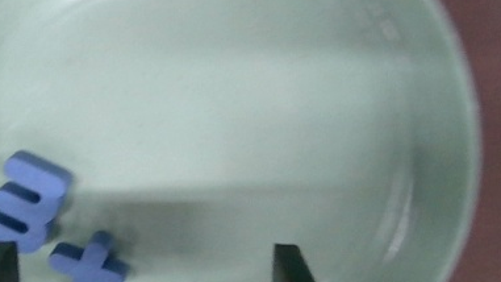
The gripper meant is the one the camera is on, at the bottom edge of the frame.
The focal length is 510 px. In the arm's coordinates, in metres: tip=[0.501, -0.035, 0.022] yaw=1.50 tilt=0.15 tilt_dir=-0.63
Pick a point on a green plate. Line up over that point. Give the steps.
Green plate: at (186, 28)
Spot straight below the gripper: (155, 233)
Error right in the image ≈ 0.013 m
Error up in the image ≈ 0.077 m
Image right, in the arm's axes = (cos(yaw), sin(yaw)) = (cos(1.50), sin(1.50)) = (0.071, 0.997)
Image up, in the arm's axes = (-sin(yaw), cos(yaw)) = (-0.997, 0.071)
Move = error right · image right + error up · image up = 0.013 · (0.071, 0.997) + 0.077 · (-0.997, 0.071) = (-0.076, 0.018) m
Goal = tip + move = (0.501, -0.035) + (-0.076, 0.018) = (0.425, -0.017) m
Distance to move = √((-0.076)² + 0.018²) = 0.078 m
Lined up to begin with (within 0.02 m)? 0.078 ≥ 0.02, so no
